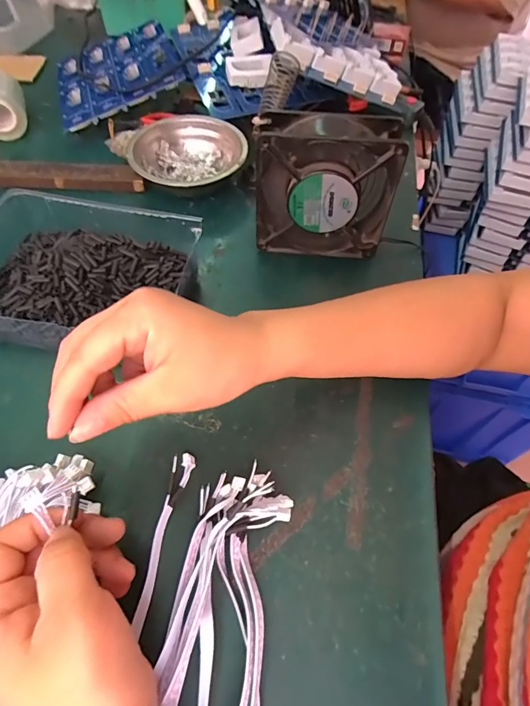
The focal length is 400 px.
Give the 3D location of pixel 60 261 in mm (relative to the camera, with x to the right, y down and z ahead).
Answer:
(-172, -77, 337)

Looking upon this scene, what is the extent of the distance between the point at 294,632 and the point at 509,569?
174mm

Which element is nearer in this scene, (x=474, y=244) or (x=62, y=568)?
(x=62, y=568)

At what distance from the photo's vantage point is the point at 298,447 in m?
0.29

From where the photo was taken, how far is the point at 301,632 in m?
0.23

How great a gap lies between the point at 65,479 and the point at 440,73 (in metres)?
1.25

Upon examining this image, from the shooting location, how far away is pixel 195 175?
1.512 ft

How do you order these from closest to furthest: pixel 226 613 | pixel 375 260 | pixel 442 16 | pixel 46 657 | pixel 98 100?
pixel 46 657 → pixel 226 613 → pixel 375 260 → pixel 98 100 → pixel 442 16

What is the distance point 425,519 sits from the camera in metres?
0.27

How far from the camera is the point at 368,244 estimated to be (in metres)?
0.39

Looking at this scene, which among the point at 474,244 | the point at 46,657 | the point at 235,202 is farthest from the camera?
the point at 474,244

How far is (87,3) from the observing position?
2.523ft

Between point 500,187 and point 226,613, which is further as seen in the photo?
point 500,187

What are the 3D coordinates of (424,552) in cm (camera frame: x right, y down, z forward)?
(10.3, 12.9, 26.0)

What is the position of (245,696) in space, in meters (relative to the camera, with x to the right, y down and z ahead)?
(-0.010, 0.178, 0.209)

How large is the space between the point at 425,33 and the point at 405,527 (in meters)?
1.21

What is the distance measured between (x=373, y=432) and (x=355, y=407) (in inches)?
0.91

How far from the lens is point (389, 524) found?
26.7 centimetres

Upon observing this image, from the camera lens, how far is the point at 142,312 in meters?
0.20

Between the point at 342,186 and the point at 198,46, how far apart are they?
0.37 meters

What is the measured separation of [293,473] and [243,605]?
8.6 cm

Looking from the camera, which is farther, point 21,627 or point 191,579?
point 191,579

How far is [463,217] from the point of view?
88.7 centimetres
